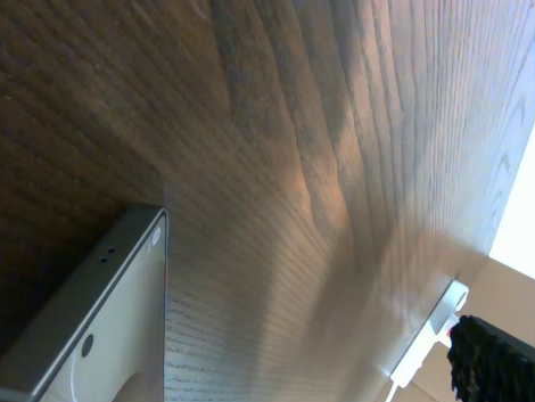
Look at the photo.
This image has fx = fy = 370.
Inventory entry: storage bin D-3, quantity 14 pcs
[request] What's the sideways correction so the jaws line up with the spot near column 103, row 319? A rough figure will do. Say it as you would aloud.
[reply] left by thirty-one millimetres
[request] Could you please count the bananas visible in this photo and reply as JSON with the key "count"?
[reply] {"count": 0}
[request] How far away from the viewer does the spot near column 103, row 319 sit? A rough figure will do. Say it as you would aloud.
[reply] sixty-eight millimetres
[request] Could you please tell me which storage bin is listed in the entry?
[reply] Bin D-3
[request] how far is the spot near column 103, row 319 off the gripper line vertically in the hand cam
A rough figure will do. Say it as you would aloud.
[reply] up by twenty-four millimetres
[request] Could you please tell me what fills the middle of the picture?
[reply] It is a brown surface with a visible wood grain.
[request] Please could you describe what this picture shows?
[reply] A tilted close-up shows a brown wood-grained surface with a silvery metallic object at the lower left and a white and black object near some tan material at the lower right.
